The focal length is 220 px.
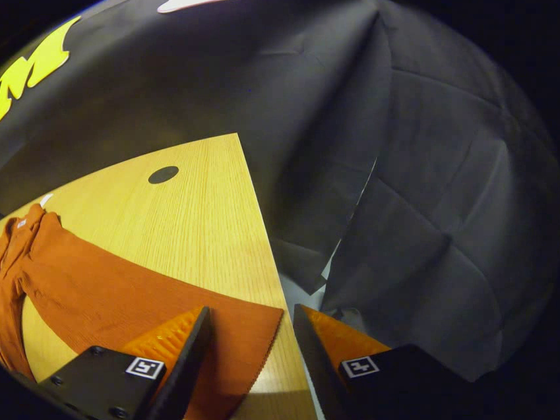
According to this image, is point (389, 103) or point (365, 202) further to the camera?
point (365, 202)

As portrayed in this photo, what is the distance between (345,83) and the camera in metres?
0.39

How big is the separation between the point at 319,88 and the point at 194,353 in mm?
521

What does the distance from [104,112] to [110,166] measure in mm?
156

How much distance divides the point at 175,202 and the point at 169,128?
26.5cm

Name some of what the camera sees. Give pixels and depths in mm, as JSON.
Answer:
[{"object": "sleeve", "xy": [146, 299], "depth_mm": 133}]

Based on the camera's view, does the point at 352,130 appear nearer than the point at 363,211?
Yes

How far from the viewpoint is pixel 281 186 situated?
21.80 inches

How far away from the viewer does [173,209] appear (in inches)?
8.99

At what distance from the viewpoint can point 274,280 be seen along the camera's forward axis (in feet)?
0.53

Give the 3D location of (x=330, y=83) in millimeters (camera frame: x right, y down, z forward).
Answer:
(124, -322, 385)

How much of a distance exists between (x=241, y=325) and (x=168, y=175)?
0.28m

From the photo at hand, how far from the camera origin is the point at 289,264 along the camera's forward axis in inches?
29.91

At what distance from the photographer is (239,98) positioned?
37.9 centimetres

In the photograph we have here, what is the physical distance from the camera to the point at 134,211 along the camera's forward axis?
0.23 metres

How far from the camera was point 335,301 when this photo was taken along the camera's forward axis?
693 millimetres

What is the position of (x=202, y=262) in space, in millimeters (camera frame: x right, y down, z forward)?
(-67, 52, 170)

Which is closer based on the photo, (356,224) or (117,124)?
(117,124)
